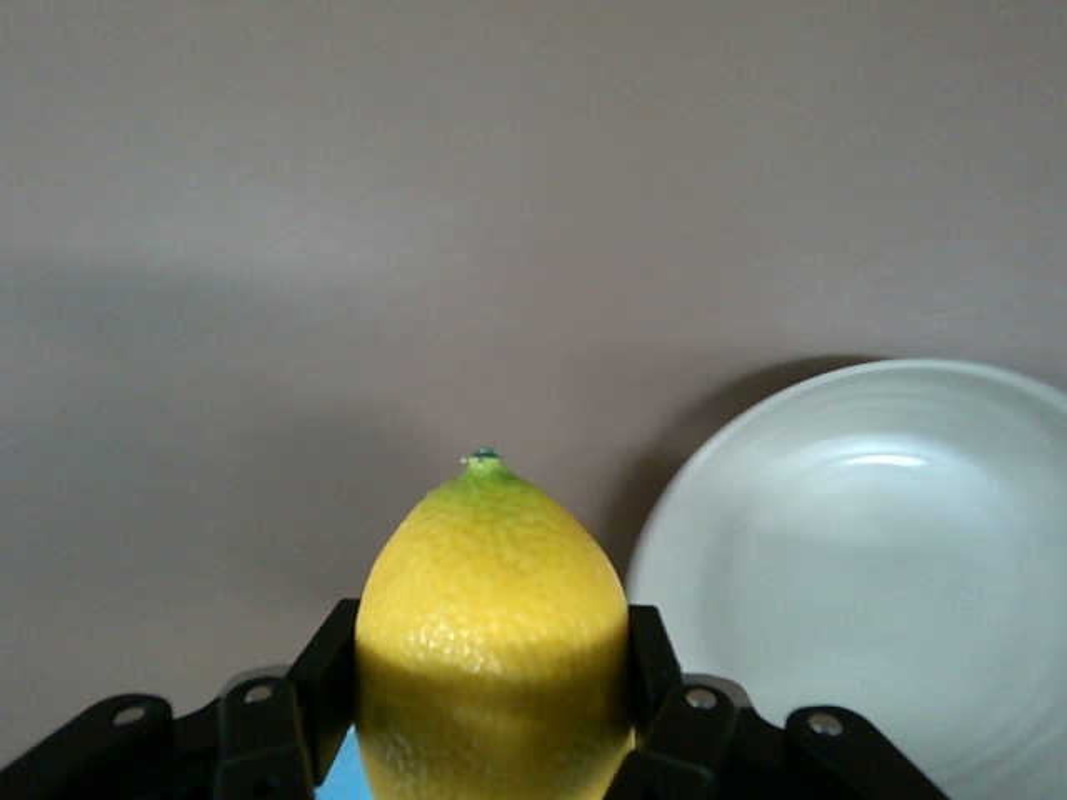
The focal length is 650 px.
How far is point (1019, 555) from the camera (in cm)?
24.7
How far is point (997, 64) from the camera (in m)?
0.231
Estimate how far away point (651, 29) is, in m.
0.237
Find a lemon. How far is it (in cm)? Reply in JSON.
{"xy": [490, 624], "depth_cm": 12.1}
